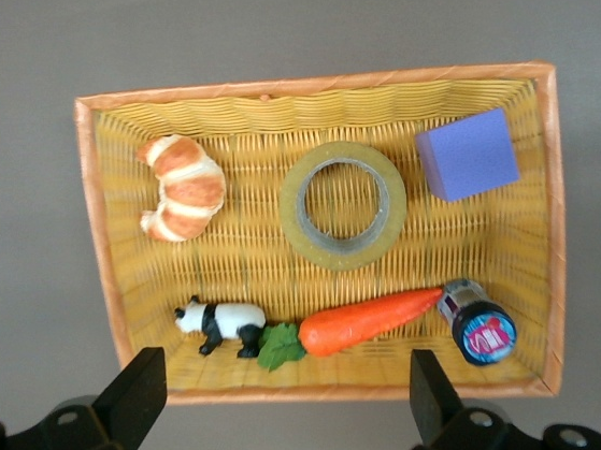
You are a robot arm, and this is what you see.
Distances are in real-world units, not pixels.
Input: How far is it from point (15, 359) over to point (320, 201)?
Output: 38.2 centimetres
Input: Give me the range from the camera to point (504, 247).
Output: 38.7 centimetres
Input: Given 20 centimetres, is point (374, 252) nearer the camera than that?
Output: No
